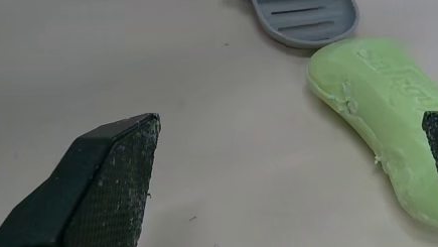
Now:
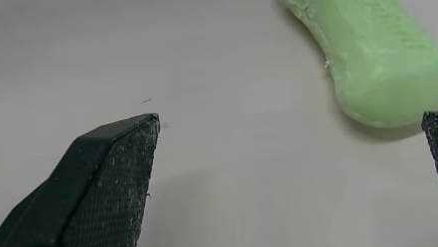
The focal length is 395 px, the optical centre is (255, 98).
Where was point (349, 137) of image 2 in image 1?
[418, 241]
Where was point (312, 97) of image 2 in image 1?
[368, 197]
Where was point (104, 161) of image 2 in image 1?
on the gripper
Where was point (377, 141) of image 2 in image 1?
out of view
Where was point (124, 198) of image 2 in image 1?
on the gripper
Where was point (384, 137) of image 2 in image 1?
out of view
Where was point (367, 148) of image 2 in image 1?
out of view
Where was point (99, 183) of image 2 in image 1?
on the gripper
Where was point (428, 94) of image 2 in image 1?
out of view
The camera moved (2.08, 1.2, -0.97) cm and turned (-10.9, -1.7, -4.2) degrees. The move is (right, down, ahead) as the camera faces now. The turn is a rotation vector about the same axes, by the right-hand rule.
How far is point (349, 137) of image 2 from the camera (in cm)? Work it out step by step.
Match in image 1: (418, 241)
Lens distortion: small
Without the rotation = (418, 241) rotated by (10.9, 1.7, 4.2) degrees = (415, 173)
Disparity in x = 415 - 349 = 66 px
Pixels from centre = 415 - 255 = 160 px
Depth = (focal length * move right - pixels from centre * move ahead) / disparity = (395 * 2.08 - 160 * (-0.97)) / 66 = (821.6 - (-155.2)) / 66 = 976.8 / 66 = 14.8 cm
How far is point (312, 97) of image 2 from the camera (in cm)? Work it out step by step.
Match in image 1: (368, 197)
Lens distortion: small
Without the rotation = (368, 197) rotated by (10.9, 1.7, 4.2) degrees = (372, 129)
Disparity in x = 372 - 312 = 60 px
Pixels from centre = 372 - 255 = 117 px
Depth = (focal length * move right - pixels from centre * move ahead) / disparity = (395 * 2.08 - 117 * (-0.97)) / 60 = (821.6 - (-113.49)) / 60 = 935.09 / 60 = 15.6 cm
